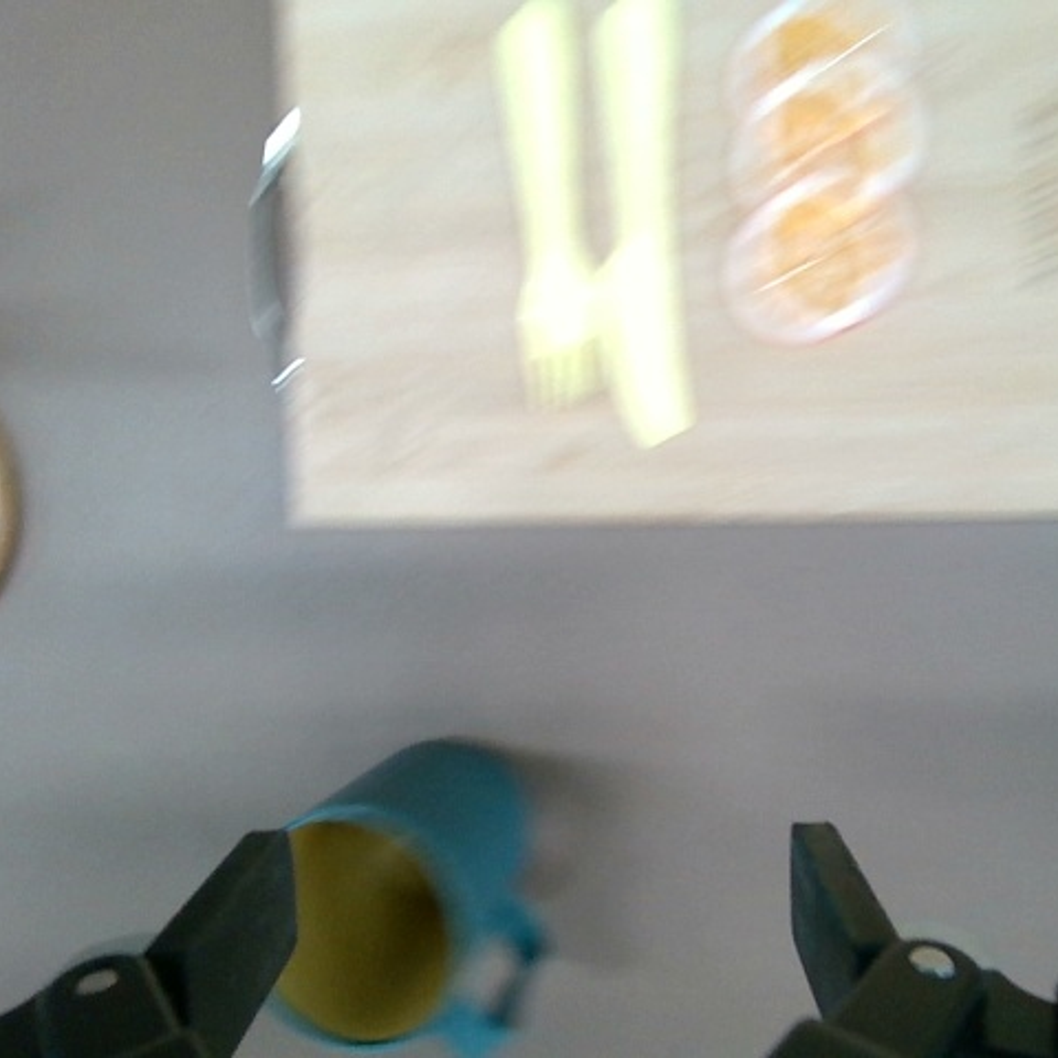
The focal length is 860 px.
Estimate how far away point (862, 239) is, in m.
0.32
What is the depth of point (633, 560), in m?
0.36
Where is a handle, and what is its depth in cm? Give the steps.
Pixel: (270, 219)
Endpoints: (273, 131), (278, 389)
Span in the image = √((278 - 273)² + (389 - 131)²) = 258 px
Actual span ≈ 11.3 cm
Depth = focal length · actual span / span in the image = 860 · 11.3 / 258 = 37.7 cm
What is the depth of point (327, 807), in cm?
28.6
